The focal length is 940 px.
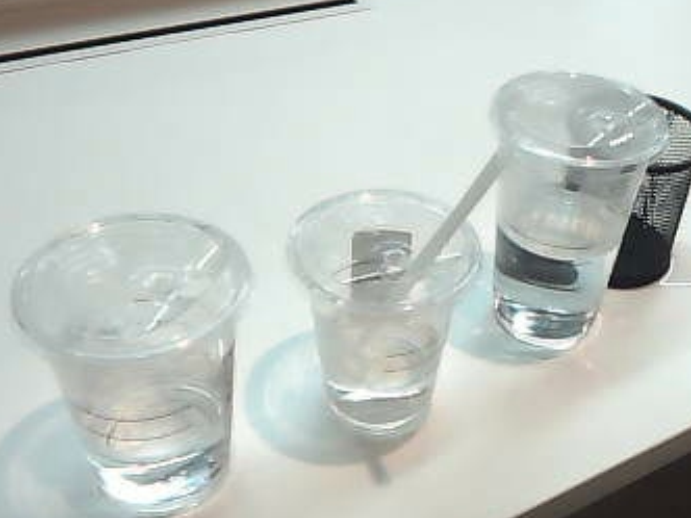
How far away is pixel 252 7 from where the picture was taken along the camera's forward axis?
3.015 ft

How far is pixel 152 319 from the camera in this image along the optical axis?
409 mm

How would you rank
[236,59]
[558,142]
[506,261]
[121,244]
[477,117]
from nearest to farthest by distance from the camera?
1. [121,244]
2. [558,142]
3. [506,261]
4. [477,117]
5. [236,59]

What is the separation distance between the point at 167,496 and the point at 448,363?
0.574 feet

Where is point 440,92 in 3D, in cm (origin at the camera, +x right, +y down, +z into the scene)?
(8.1, -14.3, 80.4)

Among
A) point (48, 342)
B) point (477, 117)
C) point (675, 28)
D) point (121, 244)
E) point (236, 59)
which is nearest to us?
point (48, 342)

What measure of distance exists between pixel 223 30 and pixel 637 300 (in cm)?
47.2

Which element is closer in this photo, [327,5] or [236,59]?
[236,59]

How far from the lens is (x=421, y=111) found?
2.551 feet

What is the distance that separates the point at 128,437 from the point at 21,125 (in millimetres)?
389

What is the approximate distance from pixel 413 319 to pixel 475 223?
22.7 centimetres

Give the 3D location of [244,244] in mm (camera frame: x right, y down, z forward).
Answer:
(-66, -10, 638)

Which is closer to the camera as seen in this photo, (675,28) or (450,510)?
(450,510)

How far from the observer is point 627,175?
1.536 feet

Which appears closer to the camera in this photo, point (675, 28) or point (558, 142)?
point (558, 142)

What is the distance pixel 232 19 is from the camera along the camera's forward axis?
0.898m

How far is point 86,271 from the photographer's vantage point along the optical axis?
0.424m

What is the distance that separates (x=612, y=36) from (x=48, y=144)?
0.522m

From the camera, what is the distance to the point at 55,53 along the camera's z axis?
2.746ft

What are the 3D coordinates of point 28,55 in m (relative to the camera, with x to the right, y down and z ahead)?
(-0.262, -0.171, 0.832)

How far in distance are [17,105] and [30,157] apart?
0.246ft

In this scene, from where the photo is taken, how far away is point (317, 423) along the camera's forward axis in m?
0.522

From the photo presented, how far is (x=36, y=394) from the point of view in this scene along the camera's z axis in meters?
0.539
